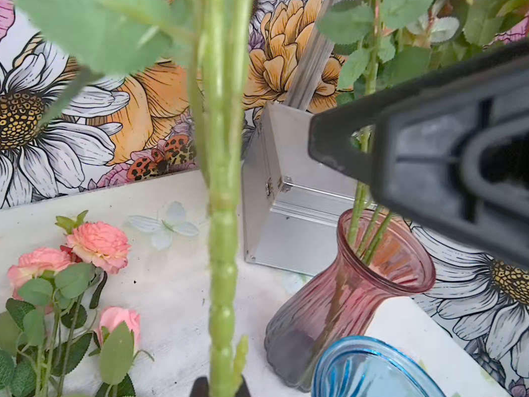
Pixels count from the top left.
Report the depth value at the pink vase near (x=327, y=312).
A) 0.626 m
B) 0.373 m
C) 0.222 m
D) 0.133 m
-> B) 0.373 m
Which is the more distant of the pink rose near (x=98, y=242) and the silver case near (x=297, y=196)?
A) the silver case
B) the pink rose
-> A) the silver case
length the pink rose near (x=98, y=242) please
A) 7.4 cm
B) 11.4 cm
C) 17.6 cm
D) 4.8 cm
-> A) 7.4 cm
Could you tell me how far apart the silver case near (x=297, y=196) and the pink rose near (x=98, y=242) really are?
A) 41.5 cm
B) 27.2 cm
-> B) 27.2 cm
